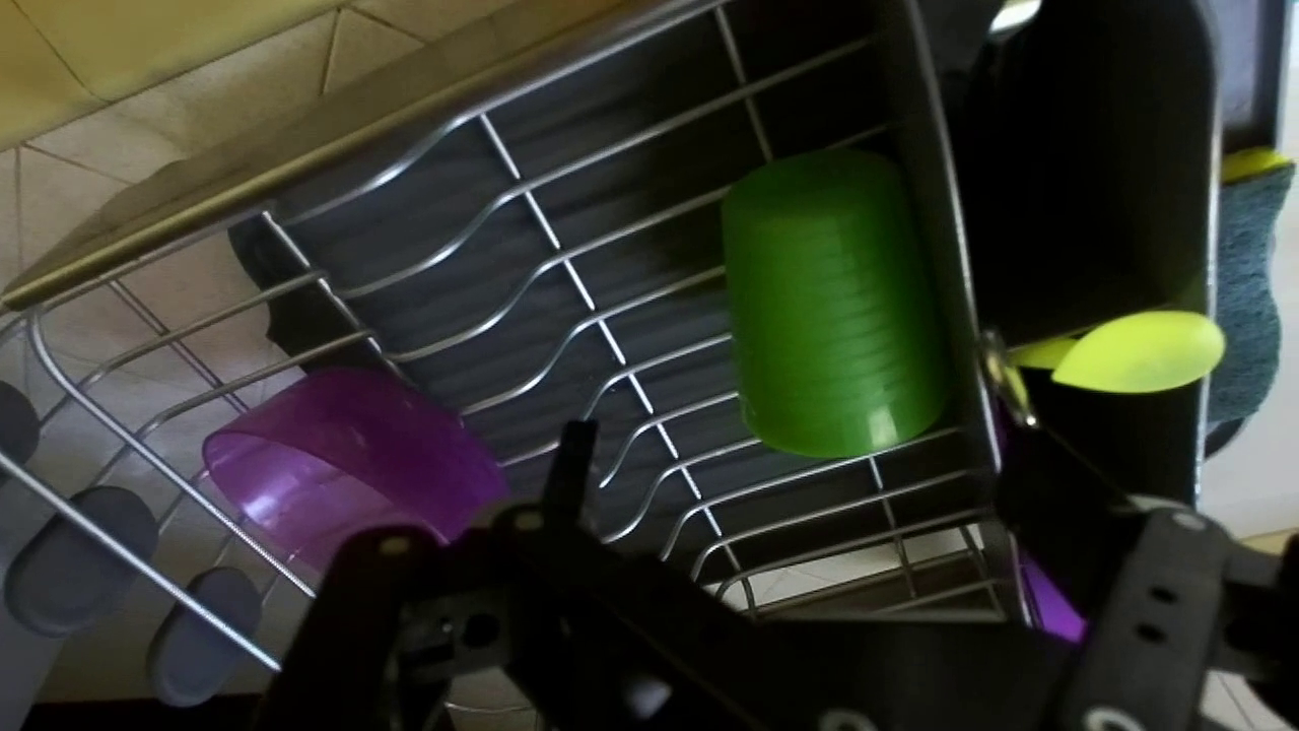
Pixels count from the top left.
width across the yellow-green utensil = 1.8 cm
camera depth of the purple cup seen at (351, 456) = 25.0 cm
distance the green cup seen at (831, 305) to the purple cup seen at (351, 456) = 16.5 cm
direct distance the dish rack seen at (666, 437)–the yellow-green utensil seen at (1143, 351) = 20.4 cm
